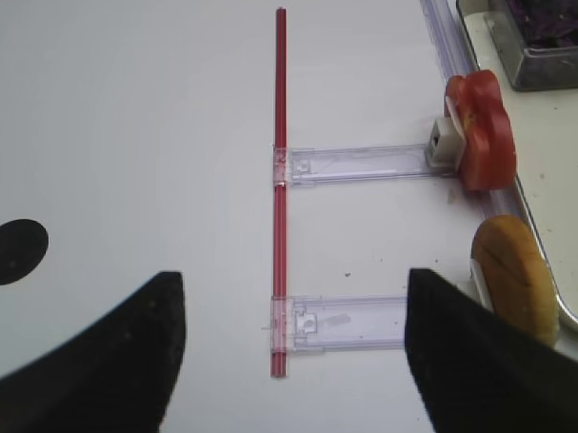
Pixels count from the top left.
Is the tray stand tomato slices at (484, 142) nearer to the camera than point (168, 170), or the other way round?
the tray stand tomato slices at (484, 142)
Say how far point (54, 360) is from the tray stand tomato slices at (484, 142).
31.6 cm
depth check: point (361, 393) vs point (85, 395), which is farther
point (361, 393)
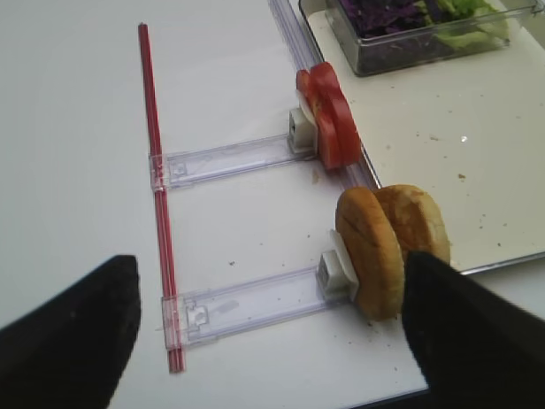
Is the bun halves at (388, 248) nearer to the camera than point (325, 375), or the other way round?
the bun halves at (388, 248)
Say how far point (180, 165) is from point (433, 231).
23.4 cm
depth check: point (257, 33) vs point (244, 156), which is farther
point (257, 33)
